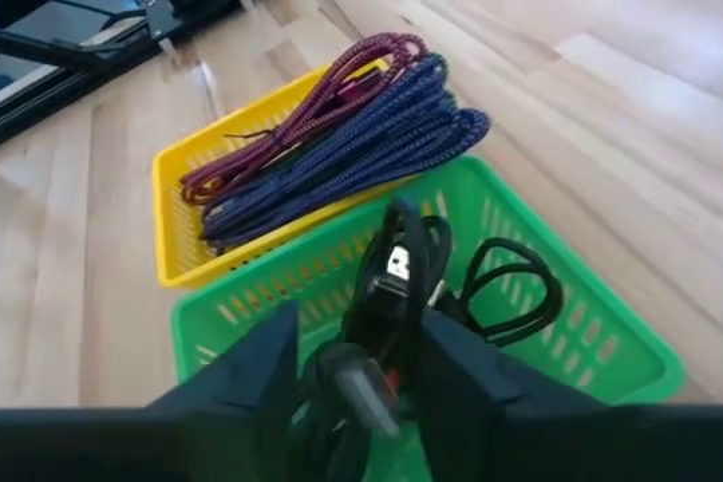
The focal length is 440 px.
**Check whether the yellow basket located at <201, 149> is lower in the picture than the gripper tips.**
no

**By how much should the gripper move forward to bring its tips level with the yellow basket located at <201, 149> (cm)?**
18.5 centimeters

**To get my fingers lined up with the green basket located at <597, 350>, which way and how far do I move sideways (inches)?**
right 3.3 inches

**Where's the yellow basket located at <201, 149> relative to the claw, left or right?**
left

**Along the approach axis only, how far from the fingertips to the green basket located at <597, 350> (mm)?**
24 millimeters

